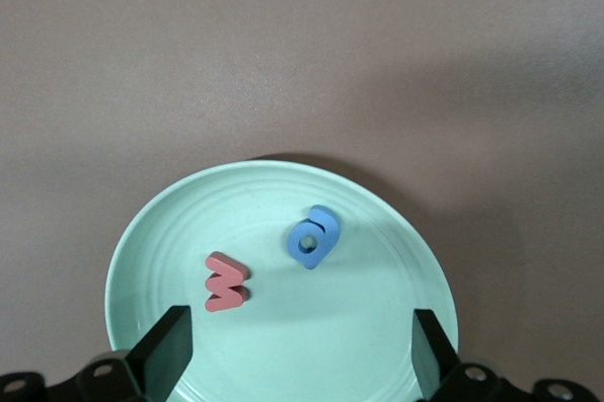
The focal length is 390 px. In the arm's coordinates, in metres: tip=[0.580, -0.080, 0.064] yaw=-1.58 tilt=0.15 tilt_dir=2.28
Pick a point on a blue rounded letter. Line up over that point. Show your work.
Blue rounded letter: at (313, 236)
Where the gripper would land: (322, 266)
Error right in the image ~ -0.004 m
Error up in the image ~ 0.021 m
Image right, in the arm's axes = (cos(yaw), sin(yaw)) = (cos(-1.58), sin(-1.58)) = (-0.009, -1.000)
Image up, in the arm's axes = (-sin(yaw), cos(yaw)) = (1.000, -0.009)
Move = error right * image right + error up * image up = -0.004 * (-0.009, -1.000) + 0.021 * (1.000, -0.009) = (0.021, 0.004) m
Goal = tip + move = (0.580, -0.080) + (0.021, 0.004) = (0.601, -0.076) m
Distance to move = sqrt(0.021**2 + 0.004**2) = 0.021 m
Lined up before the move (within 0.02 m)? 0.021 >= 0.02, so no
